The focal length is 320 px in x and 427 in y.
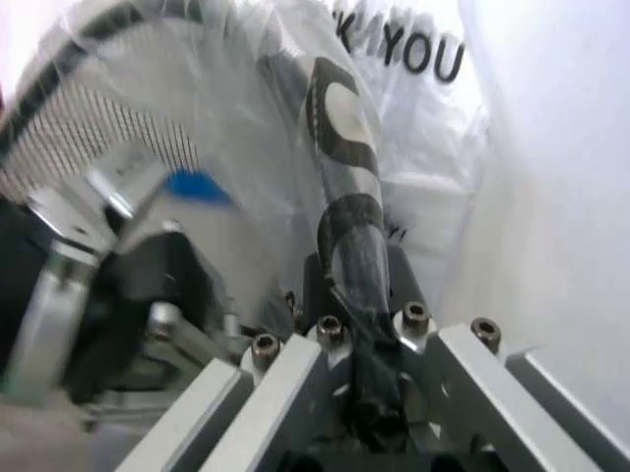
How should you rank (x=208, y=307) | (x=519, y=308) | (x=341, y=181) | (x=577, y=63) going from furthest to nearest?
(x=519, y=308) → (x=577, y=63) → (x=208, y=307) → (x=341, y=181)

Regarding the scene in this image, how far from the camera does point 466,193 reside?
32.8 cm

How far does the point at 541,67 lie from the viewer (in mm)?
321

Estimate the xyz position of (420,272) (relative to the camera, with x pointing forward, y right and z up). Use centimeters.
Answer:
(35.7, 11.8, -2.8)

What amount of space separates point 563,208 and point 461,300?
0.135 meters

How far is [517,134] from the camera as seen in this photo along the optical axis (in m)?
0.345

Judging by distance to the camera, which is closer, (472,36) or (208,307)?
(208,307)

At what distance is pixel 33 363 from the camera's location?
108 millimetres

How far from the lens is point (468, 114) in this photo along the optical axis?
12.34 inches

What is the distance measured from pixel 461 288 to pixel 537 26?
229 mm

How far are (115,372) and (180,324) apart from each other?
3.5 centimetres

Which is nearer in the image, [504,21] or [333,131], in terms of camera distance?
[333,131]

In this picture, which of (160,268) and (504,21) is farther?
(504,21)

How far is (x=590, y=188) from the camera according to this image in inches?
13.12

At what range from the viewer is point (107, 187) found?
0.149 meters

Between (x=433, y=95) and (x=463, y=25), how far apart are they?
0.053 m

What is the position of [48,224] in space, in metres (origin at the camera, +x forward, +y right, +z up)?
(0.109, -0.092, 0.004)

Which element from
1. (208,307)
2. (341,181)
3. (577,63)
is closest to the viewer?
(341,181)

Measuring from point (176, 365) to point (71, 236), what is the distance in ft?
0.176

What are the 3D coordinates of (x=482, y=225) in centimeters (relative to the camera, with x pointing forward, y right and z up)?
(38.1, 20.0, 1.2)

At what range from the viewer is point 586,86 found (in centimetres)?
31.3

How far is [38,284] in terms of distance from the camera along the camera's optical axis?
0.348 ft

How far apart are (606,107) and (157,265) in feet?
1.335
